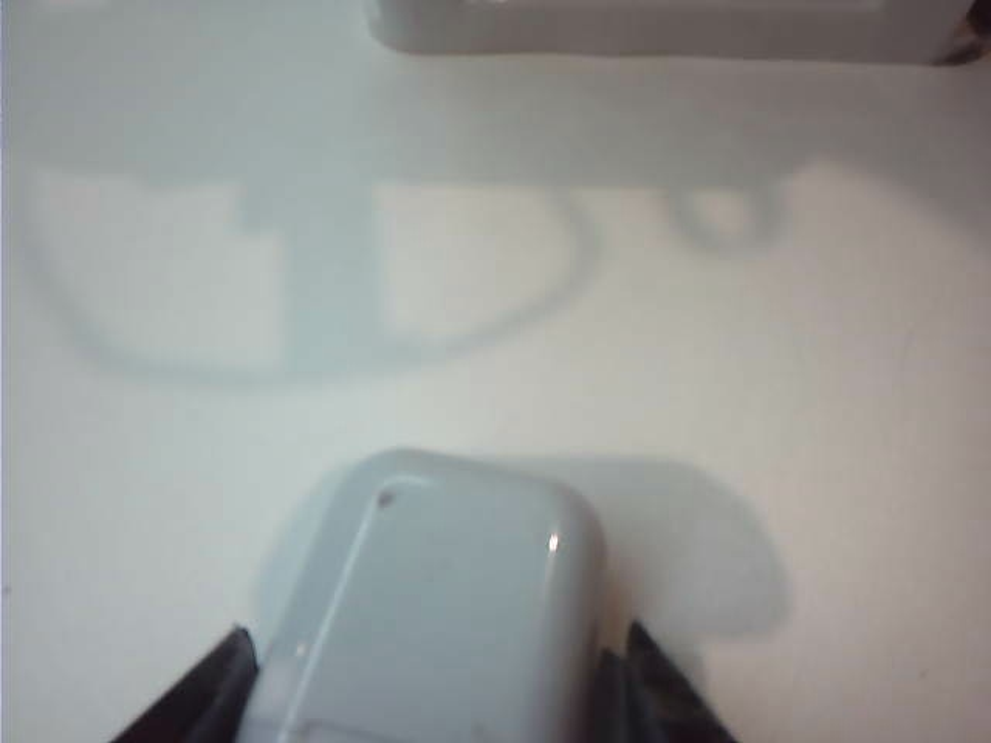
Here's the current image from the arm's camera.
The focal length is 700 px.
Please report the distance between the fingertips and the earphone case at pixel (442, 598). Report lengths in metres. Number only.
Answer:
0.009
